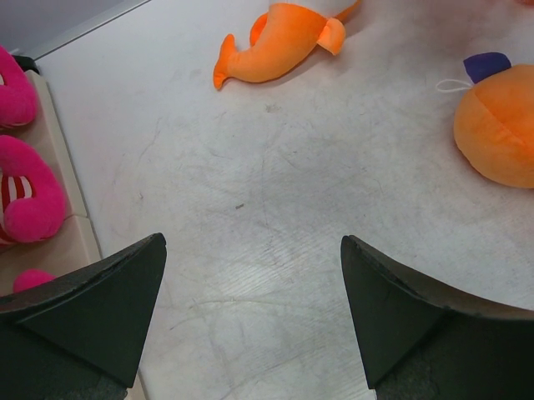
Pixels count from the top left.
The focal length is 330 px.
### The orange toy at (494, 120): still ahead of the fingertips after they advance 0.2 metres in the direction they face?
No.

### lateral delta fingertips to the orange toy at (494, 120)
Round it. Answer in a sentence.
I'd say 0.20 metres to the right.

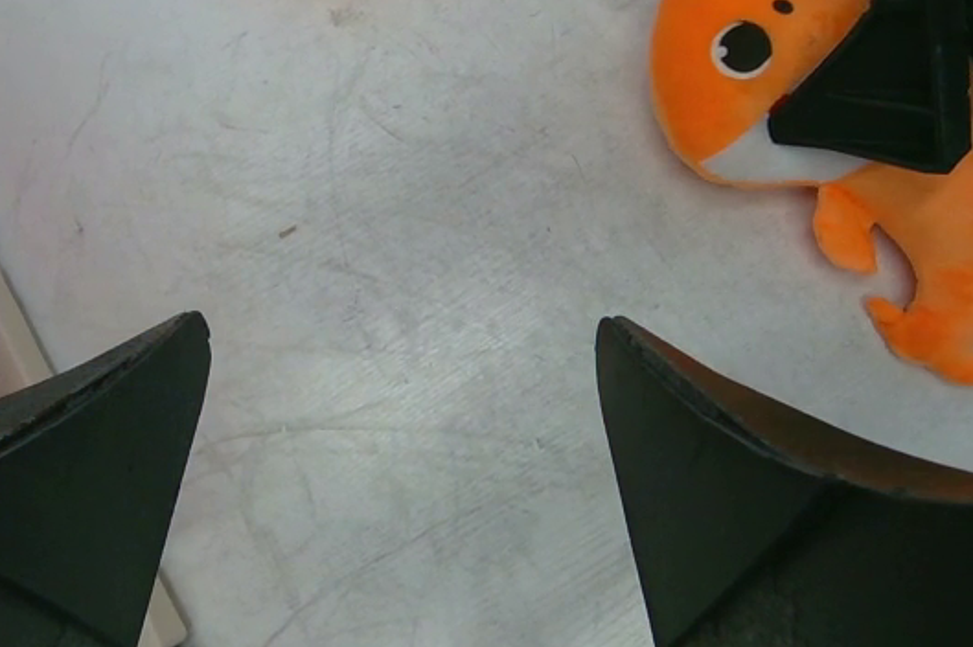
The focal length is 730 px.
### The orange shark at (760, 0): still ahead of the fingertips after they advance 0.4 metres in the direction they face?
No.

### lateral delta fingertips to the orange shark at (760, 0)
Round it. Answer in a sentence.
I'd say 0.15 metres to the right.

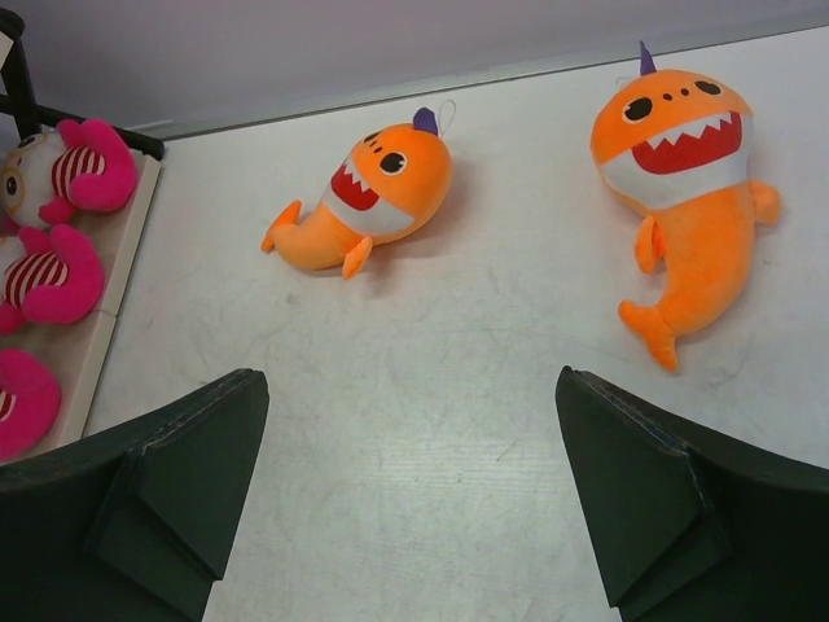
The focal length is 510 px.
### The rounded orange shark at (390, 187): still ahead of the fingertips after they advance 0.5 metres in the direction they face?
No.

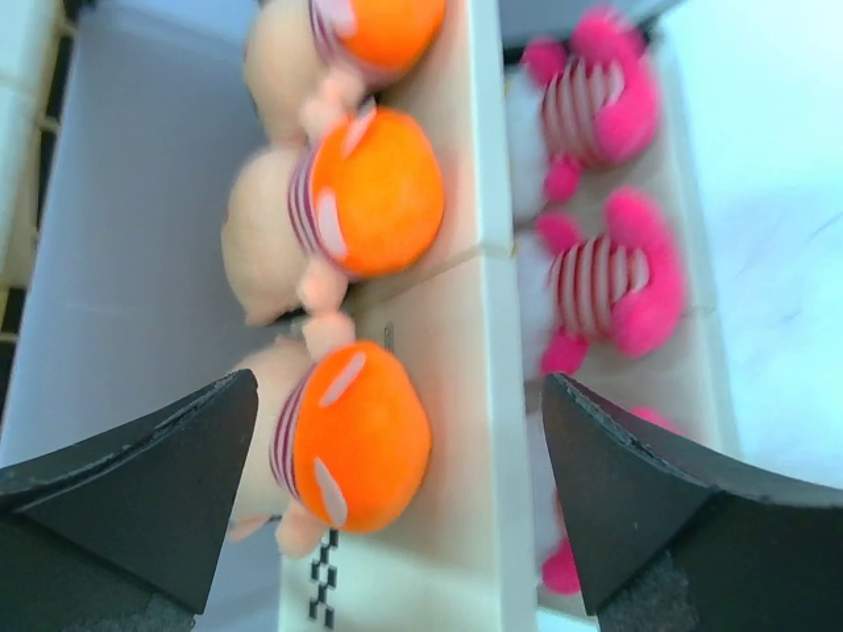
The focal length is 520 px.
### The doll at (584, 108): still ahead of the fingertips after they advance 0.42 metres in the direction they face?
No.

